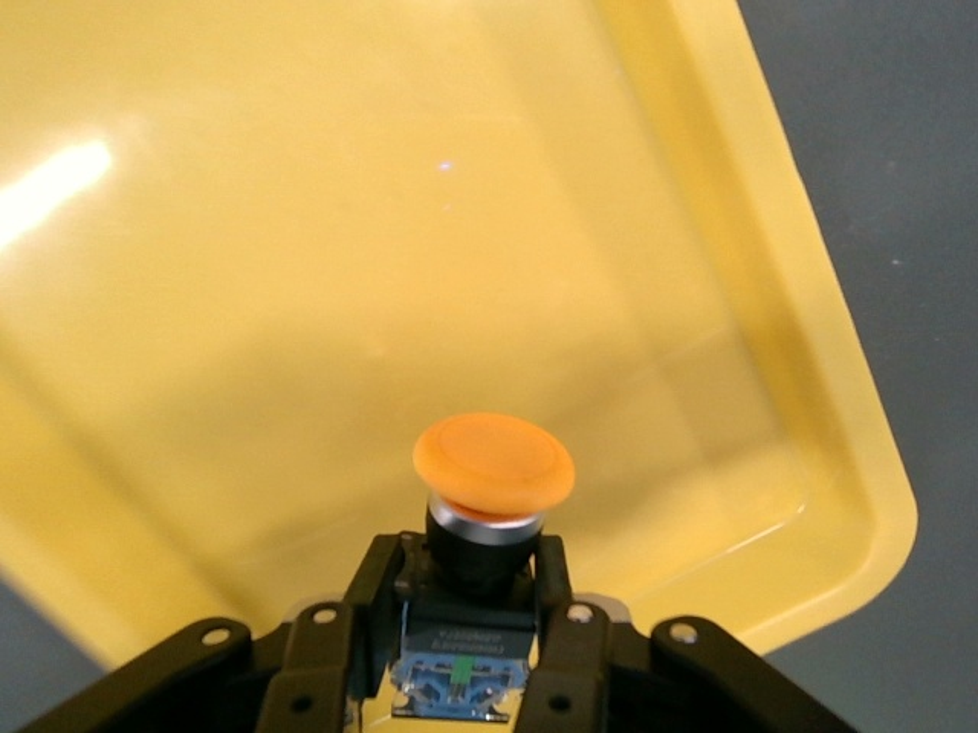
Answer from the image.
<question>Would the orange-yellow button make it through a 3 inches-wide passage?</question>
<answer>Yep.</answer>
